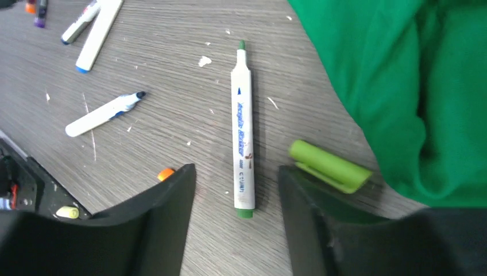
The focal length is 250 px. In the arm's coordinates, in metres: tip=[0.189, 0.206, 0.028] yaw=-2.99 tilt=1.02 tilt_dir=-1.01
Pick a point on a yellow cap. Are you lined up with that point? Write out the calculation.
Yellow cap: at (68, 212)
Going straight down, the gripper lands at: (243, 169)
Error right in the picture: about -0.249 m
Error up in the picture: about -0.063 m
Picture right, in the arm's axes = (cos(yaw), sin(yaw)) = (cos(-2.99), sin(-2.99)) = (-0.989, -0.151)
Picture up, in the arm's axes = (-sin(yaw), cos(yaw)) = (0.151, -0.989)
Move = error right * picture right + error up * picture up = -0.249 * (-0.989, -0.151) + (-0.063) * (0.151, -0.989) = (0.237, 0.100) m
New position = tip + move = (0.189, 0.206) + (0.237, 0.100) = (0.426, 0.306) m
Length of the move = sqrt(0.237^2 + 0.100^2) = 0.257 m
Lined up (within 0.02 m)? 0.257 >= 0.02, so no
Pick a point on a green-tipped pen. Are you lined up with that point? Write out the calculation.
Green-tipped pen: at (242, 123)
Going straight down, the gripper lands at: (243, 169)
Error right in the picture: about 0.001 m
Error up in the picture: about 0.029 m
Picture right, in the arm's axes = (cos(yaw), sin(yaw)) = (cos(-2.99), sin(-2.99)) = (-0.989, -0.151)
Picture up, in the arm's axes = (-sin(yaw), cos(yaw)) = (0.151, -0.989)
Move = error right * picture right + error up * picture up = 0.001 * (-0.989, -0.151) + 0.029 * (0.151, -0.989) = (0.003, -0.029) m
New position = tip + move = (0.189, 0.206) + (0.003, -0.029) = (0.192, 0.177) m
Length of the move = sqrt(0.003^2 + (-0.029)^2) = 0.029 m
Lined up (within 0.02 m)? 0.029 >= 0.02, so no
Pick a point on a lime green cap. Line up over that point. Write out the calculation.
Lime green cap: at (328, 167)
Going straight down, the gripper lands at: (243, 169)
Error right in the picture: about 0.052 m
Error up in the picture: about 0.004 m
Picture right, in the arm's axes = (cos(yaw), sin(yaw)) = (cos(-2.99), sin(-2.99)) = (-0.989, -0.151)
Picture up, in the arm's axes = (-sin(yaw), cos(yaw)) = (0.151, -0.989)
Move = error right * picture right + error up * picture up = 0.052 * (-0.989, -0.151) + 0.004 * (0.151, -0.989) = (-0.051, -0.012) m
New position = tip + move = (0.189, 0.206) + (-0.051, -0.012) = (0.138, 0.194) m
Length of the move = sqrt((-0.051)^2 + (-0.012)^2) = 0.052 m
Already lined up (within 0.02 m)? 0.052 >= 0.02, so no
